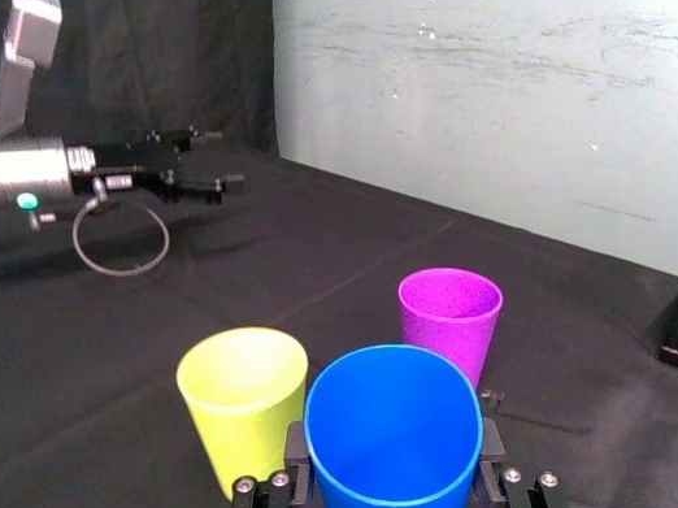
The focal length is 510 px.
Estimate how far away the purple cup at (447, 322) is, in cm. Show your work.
Actual span ≈ 5.8 cm
Endpoints: (400, 308), (492, 336)
Span in the image = √((492 − 400)² + (336 − 308)²) = 96 px
Distance = focal length × actual span / span in the image = 510 × 5.8 / 96 = 30.8 cm
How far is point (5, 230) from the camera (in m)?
0.606
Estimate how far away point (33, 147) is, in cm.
42.6
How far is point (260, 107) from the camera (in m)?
1.072
